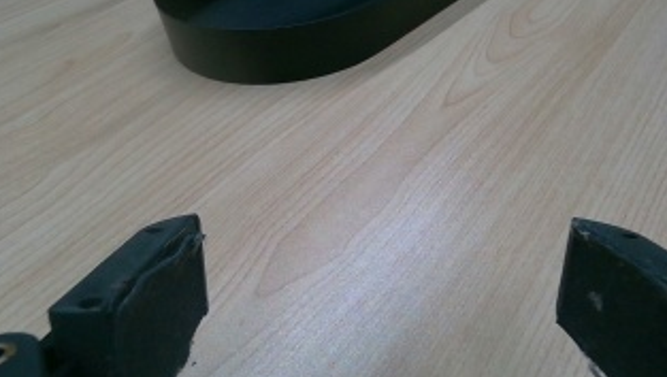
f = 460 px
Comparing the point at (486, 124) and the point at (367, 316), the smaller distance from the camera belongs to the point at (367, 316).
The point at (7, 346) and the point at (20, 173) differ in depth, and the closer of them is the point at (7, 346).
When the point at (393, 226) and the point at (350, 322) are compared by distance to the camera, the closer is the point at (350, 322).
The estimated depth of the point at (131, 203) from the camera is 0.196 meters.
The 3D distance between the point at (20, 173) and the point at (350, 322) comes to 0.178 meters.
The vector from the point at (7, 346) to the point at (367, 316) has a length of 0.102 meters.
